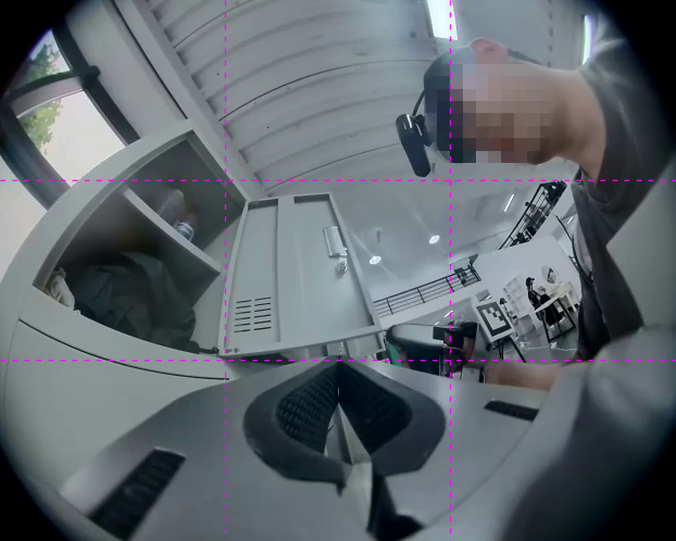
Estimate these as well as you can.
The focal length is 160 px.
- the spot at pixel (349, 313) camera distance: 26.9 centimeters
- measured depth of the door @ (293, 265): 31.6 centimeters
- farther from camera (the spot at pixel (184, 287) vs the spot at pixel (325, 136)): The spot at pixel (325, 136)
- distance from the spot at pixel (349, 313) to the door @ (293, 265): 14.3 centimeters
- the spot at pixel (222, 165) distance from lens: 33.7 centimeters
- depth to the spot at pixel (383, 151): 133.4 centimeters
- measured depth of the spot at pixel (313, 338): 23.6 centimeters
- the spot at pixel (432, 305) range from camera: 597.1 centimeters
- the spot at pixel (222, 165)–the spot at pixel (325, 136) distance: 118.5 centimeters
